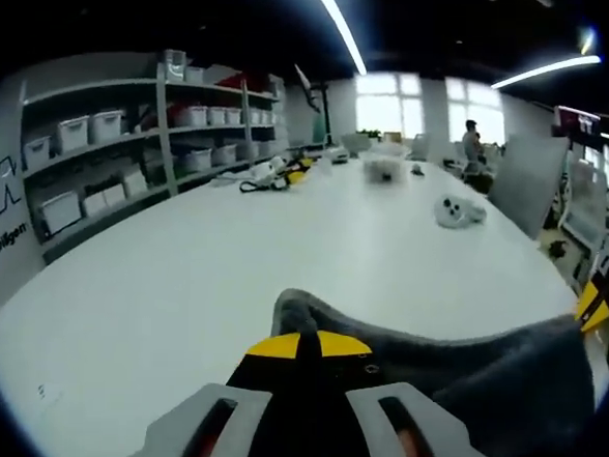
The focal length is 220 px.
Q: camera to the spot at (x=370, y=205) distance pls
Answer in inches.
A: About 18.9in from the camera.
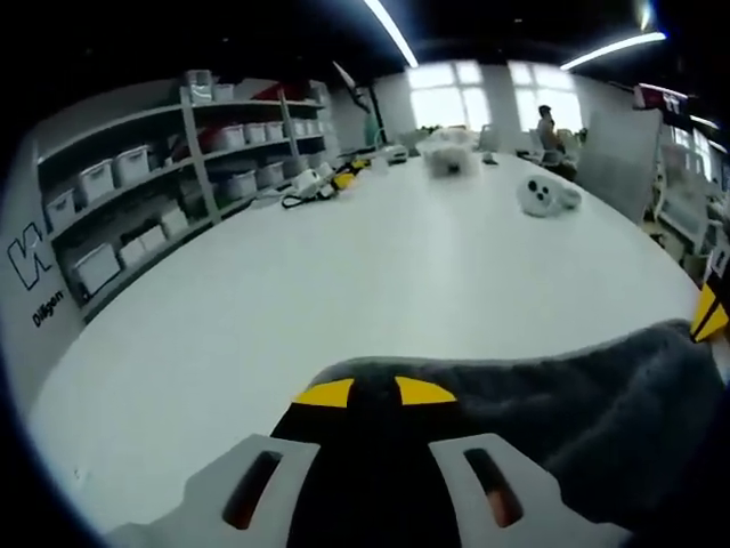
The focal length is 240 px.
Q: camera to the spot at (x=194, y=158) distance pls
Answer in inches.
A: About 57.9in from the camera.
